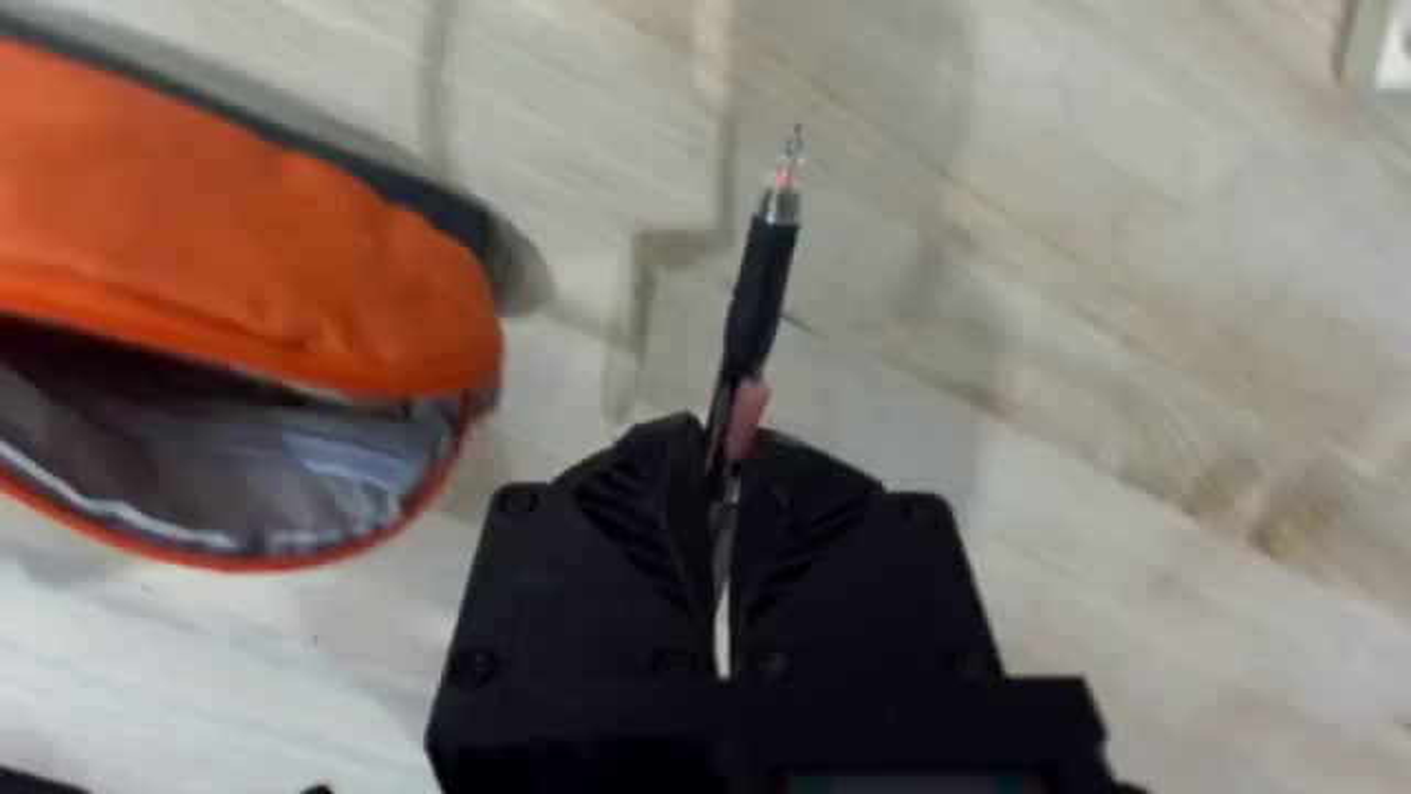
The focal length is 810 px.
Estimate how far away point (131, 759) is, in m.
0.385
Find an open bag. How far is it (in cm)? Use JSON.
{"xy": [243, 243], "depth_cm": 18.6}
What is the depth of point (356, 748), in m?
0.381
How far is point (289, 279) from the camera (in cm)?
18.6
